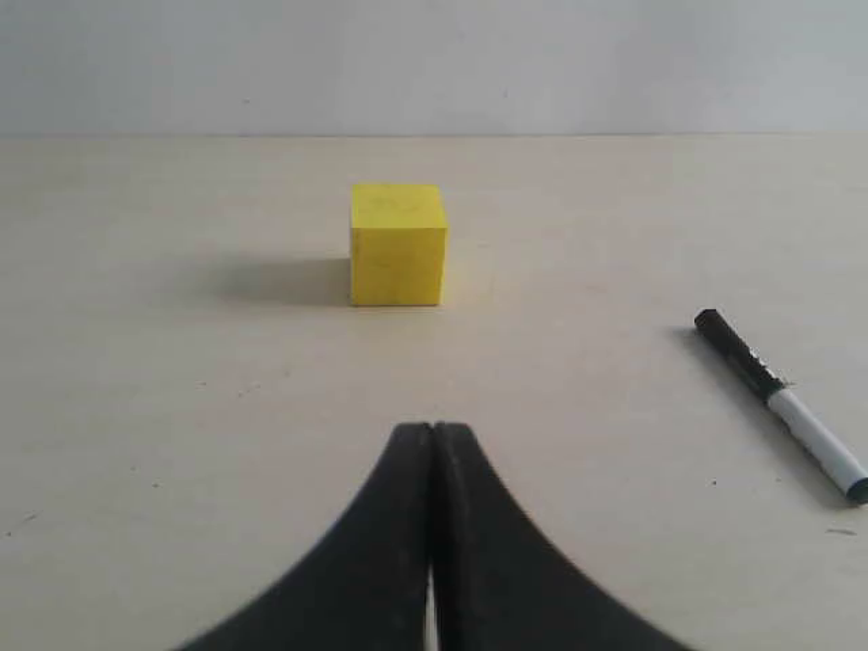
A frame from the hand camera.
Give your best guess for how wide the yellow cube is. My estimate is 2.3 in.
